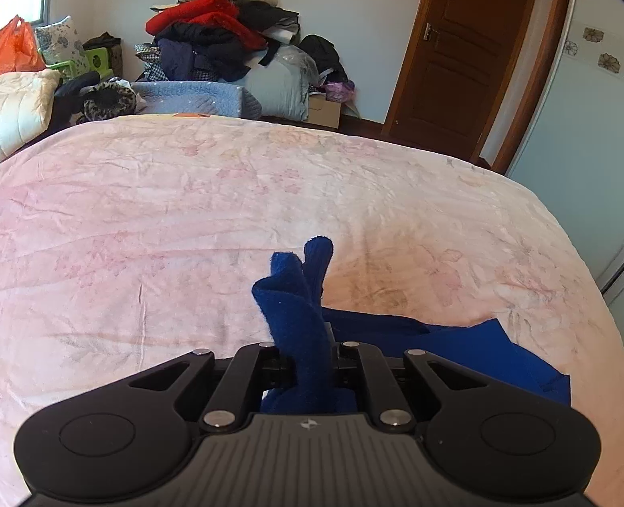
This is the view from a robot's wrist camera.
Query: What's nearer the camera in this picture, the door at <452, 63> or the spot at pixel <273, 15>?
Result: spot at pixel <273, 15>
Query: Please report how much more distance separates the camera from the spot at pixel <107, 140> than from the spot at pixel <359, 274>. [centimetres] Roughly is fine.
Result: 11
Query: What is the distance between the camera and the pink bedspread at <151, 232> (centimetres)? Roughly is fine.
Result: 31
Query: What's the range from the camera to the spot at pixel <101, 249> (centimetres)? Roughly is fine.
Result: 27
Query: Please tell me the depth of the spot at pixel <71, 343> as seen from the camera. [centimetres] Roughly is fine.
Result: 20
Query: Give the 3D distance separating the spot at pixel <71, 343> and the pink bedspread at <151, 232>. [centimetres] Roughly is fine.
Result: 16
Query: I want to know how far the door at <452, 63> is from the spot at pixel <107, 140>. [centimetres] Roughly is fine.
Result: 231
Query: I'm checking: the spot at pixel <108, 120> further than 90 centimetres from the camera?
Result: nope
